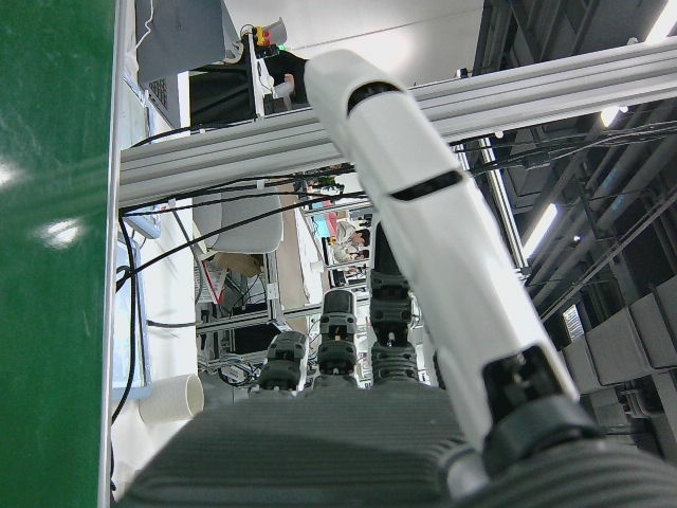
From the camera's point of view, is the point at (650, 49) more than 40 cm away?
yes
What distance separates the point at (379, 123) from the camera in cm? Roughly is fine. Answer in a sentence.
The camera sees the point at (379, 123) at a depth of 14 cm.
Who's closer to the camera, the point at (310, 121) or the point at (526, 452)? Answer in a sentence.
Of the point at (310, 121) and the point at (526, 452), the one in front from the camera's view is the point at (526, 452).
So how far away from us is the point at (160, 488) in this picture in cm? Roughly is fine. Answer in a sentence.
The camera sees the point at (160, 488) at a depth of 11 cm.
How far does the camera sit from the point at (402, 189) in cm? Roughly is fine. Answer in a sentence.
Seen from the camera, the point at (402, 189) lies at a depth of 12 cm.
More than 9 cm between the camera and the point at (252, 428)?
yes
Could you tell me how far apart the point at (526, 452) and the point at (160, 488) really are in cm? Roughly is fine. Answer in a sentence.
Taking depth into account, the point at (526, 452) and the point at (160, 488) are 8 cm apart.
